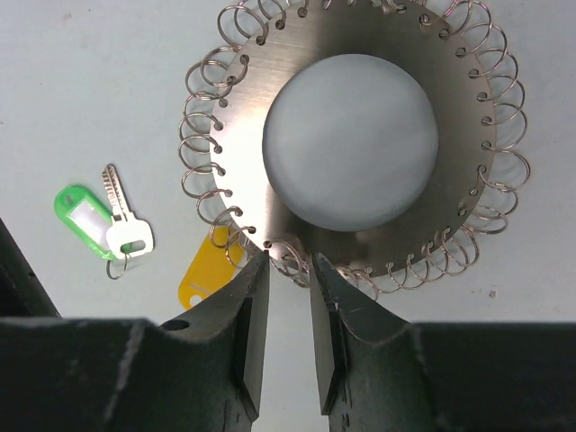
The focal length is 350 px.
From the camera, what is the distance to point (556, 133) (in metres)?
0.172

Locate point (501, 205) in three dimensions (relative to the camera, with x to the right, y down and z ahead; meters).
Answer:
(0.110, -0.006, 0.182)

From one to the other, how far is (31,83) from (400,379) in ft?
0.746

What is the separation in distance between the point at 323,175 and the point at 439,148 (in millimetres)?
60

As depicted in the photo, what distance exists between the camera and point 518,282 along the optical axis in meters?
0.192

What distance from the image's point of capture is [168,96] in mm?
180

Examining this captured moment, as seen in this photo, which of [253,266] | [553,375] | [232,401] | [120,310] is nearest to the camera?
[553,375]

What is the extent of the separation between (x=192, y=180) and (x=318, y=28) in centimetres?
10.0

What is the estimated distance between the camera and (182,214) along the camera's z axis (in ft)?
0.644

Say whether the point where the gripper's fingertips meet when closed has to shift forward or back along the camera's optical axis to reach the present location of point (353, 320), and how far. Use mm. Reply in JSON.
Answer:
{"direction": "back", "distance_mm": 72}

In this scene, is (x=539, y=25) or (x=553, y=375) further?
(x=539, y=25)

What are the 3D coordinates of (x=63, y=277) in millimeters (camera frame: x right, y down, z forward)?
(-139, 36, 213)

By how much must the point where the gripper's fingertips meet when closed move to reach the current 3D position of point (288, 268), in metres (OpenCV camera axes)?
(-0.001, 0.012, 0.051)

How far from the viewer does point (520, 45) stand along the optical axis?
6.42 inches

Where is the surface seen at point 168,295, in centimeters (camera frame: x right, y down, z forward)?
(-7.4, 4.6, 21.0)

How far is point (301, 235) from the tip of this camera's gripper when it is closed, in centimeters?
4.5

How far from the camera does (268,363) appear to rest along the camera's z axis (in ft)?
0.712

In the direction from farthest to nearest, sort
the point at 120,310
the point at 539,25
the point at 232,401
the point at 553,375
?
the point at 120,310 > the point at 539,25 > the point at 232,401 > the point at 553,375

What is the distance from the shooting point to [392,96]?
0.566ft

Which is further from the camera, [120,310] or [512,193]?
[120,310]

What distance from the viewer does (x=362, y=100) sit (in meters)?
0.174

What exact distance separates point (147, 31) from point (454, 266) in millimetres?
202

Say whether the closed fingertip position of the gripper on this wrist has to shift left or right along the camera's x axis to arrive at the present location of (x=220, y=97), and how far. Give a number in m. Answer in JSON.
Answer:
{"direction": "left", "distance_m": 0.035}

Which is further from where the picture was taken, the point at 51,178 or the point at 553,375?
the point at 51,178

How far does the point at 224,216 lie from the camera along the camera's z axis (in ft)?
0.639

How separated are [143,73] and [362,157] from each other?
12.0cm

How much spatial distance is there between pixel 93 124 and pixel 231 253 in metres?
0.101
